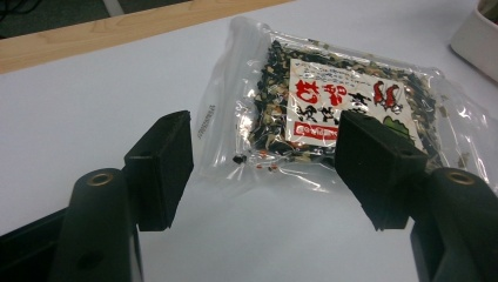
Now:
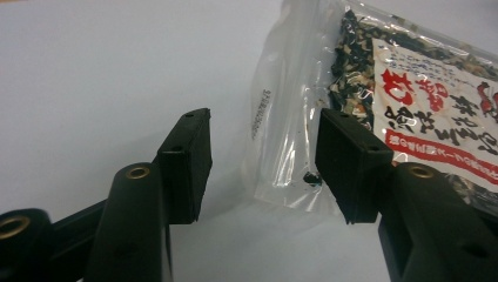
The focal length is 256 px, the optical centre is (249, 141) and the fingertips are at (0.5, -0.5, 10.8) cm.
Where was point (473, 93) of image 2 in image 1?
[369, 90]
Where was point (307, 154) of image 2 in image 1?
[236, 145]
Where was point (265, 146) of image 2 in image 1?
[209, 142]
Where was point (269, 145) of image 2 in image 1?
[212, 141]
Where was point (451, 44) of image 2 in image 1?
[356, 55]
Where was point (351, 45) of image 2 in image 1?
[274, 65]
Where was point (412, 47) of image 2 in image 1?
[323, 61]
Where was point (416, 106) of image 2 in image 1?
[319, 103]
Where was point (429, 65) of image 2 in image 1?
[334, 73]
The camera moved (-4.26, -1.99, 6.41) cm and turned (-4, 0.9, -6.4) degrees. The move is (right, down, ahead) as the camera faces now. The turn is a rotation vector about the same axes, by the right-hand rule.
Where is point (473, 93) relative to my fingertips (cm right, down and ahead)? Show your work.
In image 1: (369, 90)
Lens distortion: small
Without the rotation = (369, 90) rotated by (4, -0.9, 6.4) degrees = (372, 85)
Parallax in x = 372 - 473 = -101 px
Pixels from centre = 372 - 249 = 123 px
Depth = (focal length · move right - pixels from centre · move ahead) / parallax = (256 · (-4.26) - 123 · 6.41) / (-101) = (-1090.56 - 788.43) / (-101) = -1878.99 / (-101) = 18.6 cm
Right of the camera ≈ 16.5 cm
Down from the camera ≈ -3.5 cm
From the fingertips = (right, down, depth) - fingertips = (16.5, -3.5, 18.6) - (0.5, -0.5, 10.8) = (16.0, -3.0, 7.8) cm
Between the fingers? no
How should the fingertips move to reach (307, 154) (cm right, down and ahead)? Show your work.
In image 1: (236, 145)
Lens distortion: small
Without the rotation = (236, 145) rotated by (4, -0.9, 6.4) degrees = (233, 125)
Parallax in x = 233 - 307 = -74 px
Pixels from centre = 233 - 249 = -16 px
Depth = (focal length · move right - pixels from centre · move ahead) / parallax = (256 · (-4.26) - (-16) · 6.41) / (-74) = (-1090.56 - (-102.56)) / (-74) = -988 / (-74) = 13.4 cm
Right of the camera = (x - centre x) · depth / focal length = (307 - 249) · 13.4 / 256 = 3.0 cm
Down from the camera = (y - centre y) · depth / focal length = (154 - 141) · 13.4 / 256 = 0.7 cm
From the fingertips = (right, down, depth) - fingertips = (3.0, 0.7, 13.4) - (0.5, -0.5, 10.8) = (2.5, 1.2, 2.6) cm
Between the fingers? no
